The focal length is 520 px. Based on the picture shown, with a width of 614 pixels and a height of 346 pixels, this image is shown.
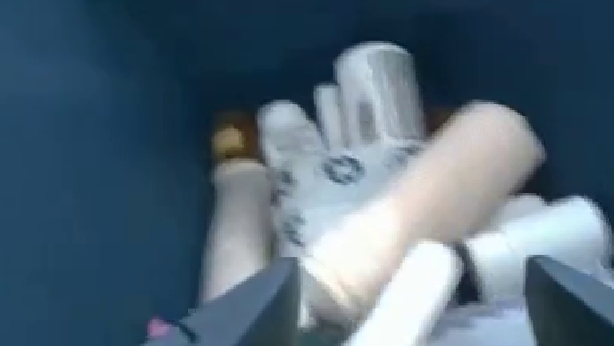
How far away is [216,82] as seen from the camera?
40.7 cm

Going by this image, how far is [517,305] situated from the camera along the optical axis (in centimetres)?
25.1

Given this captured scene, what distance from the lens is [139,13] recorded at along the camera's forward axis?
34.5cm

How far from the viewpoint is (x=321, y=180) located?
1.154 ft

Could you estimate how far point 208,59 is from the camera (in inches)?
15.39

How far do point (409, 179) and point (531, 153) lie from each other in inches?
2.89

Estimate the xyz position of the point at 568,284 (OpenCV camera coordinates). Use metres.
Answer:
(0.045, 0.019, 0.083)

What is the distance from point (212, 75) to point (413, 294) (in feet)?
0.795

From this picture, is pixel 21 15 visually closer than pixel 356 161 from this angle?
Yes

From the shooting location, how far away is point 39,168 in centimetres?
22.5

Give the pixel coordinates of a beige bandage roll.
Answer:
[428,200]

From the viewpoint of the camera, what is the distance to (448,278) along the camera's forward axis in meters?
0.241

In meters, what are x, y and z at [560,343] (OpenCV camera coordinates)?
(0.044, 0.030, 0.084)

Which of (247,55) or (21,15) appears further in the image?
(247,55)

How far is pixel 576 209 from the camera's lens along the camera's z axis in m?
0.263

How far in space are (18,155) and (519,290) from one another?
235 millimetres
